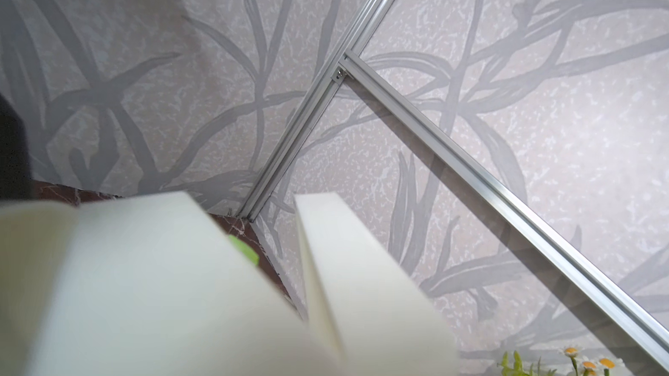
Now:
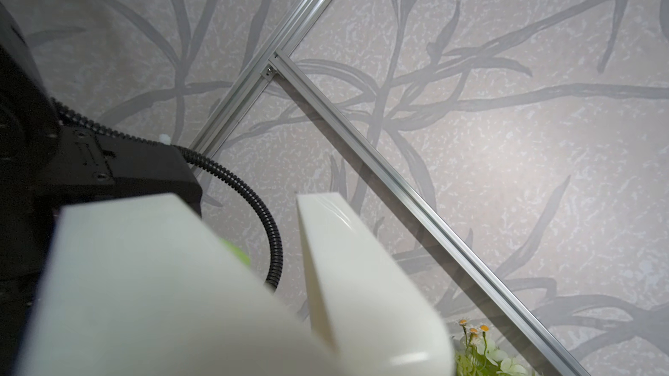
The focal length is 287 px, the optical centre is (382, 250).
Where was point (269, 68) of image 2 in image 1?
[339, 70]
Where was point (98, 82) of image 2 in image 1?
[192, 102]
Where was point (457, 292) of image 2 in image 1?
[559, 309]
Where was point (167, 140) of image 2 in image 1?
[250, 153]
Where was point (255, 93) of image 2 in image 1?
[327, 98]
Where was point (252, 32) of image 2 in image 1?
[323, 36]
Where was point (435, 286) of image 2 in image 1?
[527, 300]
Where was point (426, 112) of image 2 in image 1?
[512, 86]
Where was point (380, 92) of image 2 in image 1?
[455, 74]
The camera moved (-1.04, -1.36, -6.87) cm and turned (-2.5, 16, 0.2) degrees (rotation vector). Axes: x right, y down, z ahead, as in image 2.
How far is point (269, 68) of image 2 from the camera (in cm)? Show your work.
Same point in image 1: (339, 70)
Lens distortion: small, but non-square pixels can throw off triangulation
Depth by eye ≈ 58.3 cm
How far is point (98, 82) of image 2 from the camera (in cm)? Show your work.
Same point in image 1: (192, 102)
Lens distortion: small, but non-square pixels can throw off triangulation
Depth by eye ≈ 43.6 cm
